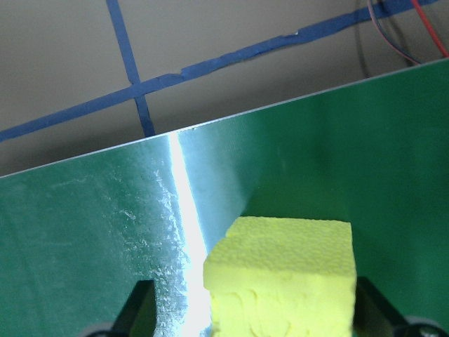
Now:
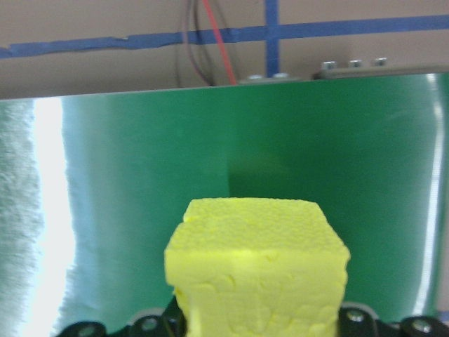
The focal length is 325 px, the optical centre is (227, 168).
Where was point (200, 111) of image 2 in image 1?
[438, 90]
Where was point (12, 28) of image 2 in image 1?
[181, 52]
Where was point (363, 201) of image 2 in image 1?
out of view
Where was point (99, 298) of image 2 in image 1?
hidden
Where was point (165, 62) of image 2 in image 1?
[344, 48]
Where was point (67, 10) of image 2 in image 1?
[232, 20]
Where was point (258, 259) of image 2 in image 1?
moved
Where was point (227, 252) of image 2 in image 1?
moved
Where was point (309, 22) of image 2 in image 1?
out of view
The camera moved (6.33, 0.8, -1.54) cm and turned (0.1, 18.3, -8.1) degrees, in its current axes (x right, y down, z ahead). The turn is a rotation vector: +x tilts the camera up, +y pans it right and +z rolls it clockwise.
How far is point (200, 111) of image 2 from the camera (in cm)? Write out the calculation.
Match in image 1: (438, 90)
Lens distortion: small
Corrected for the turn = (438, 90) rotated by (-0.1, -18.3, 8.1) degrees = (320, 121)
Parallax in x = 320 - 200 = 120 px
Pixels from centre = 320 - 227 = 93 px
Depth = (focal length * move right - pixels from centre * move ahead) / parallax = (325 * 6.33 - 93 * (-1.54)) / 120 = (2057.25 - (-143.22)) / 120 = 2200.47 / 120 = 18.3 cm
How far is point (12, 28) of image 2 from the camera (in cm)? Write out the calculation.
Match in image 1: (181, 52)
Lens distortion: small
Corrected for the turn = (181, 52) rotated by (-0.1, -18.3, 8.1) degrees = (86, 28)
Parallax in x = 86 - 12 = 74 px
Pixels from centre = 86 - 227 = -141 px
Depth = (focal length * move right - pixels from centre * move ahead) / parallax = (325 * 6.33 - (-141) * (-1.54)) / 74 = (2057.25 - 217.14) / 74 = 1840.11 / 74 = 24.9 cm
